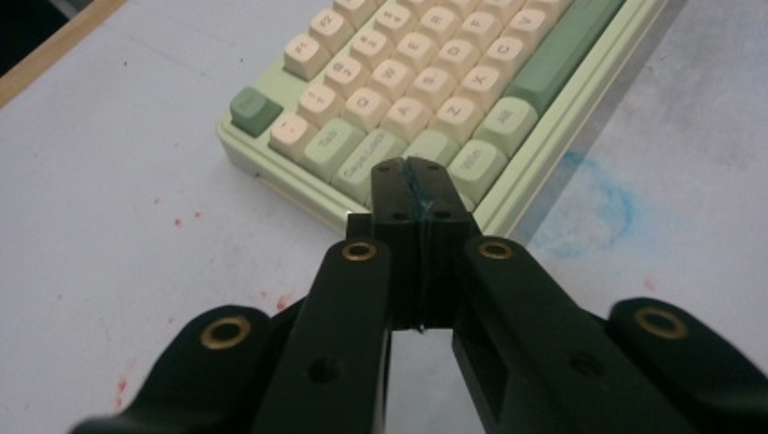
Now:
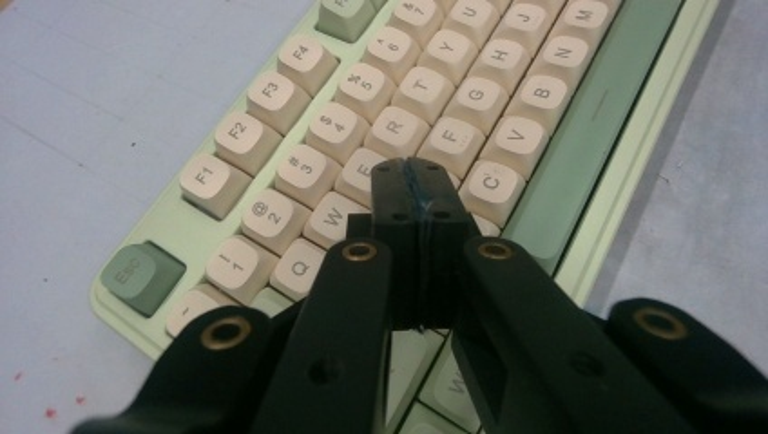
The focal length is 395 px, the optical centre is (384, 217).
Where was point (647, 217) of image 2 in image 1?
[630, 93]
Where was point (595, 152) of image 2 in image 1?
[582, 29]
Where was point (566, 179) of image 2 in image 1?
[559, 46]
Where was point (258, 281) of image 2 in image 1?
[333, 111]
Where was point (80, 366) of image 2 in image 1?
[198, 195]
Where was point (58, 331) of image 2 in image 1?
[184, 175]
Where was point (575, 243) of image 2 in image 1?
[563, 89]
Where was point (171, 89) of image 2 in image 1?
[271, 24]
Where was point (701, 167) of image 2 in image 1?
[680, 58]
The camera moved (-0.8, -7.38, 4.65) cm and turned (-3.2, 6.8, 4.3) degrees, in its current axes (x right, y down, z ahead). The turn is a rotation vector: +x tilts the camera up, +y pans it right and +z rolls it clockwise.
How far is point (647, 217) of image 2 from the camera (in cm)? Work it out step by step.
Match in image 1: (630, 93)
Lens distortion: small
Corrected for the turn = (630, 93) rotated by (3.2, -6.8, -4.3) degrees = (563, 61)
Shift in y = 61 − 217 = -156 px
Pixels from centre = 61 − 217 = -156 px
Depth = (focal length × move down − pixels from centre × move ahead) ÷ shift = (395 × (-7.38) − (-156) × 4.65) ÷ (-156) = (-2915.1 − (-725.4)) ÷ (-156) = -2189.7 ÷ (-156) = 14.0 cm
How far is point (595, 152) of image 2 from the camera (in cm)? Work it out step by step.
Match in image 1: (582, 29)
Lens distortion: small
Corrected for the turn = (582, 29) rotated by (3.2, -6.8, -4.3) degrees = (516, -1)
Shift in y = -1 − 152 = -153 px
Pixels from centre = -1 − 217 = -218 px
Depth = (focal length × move down − pixels from centre × move ahead) ÷ shift = (395 × (-7.38) − (-218) × 4.65) ÷ (-153) = (-2915.1 − (-1013.7)) ÷ (-153) = -1901.4 ÷ (-153) = 12.4 cm
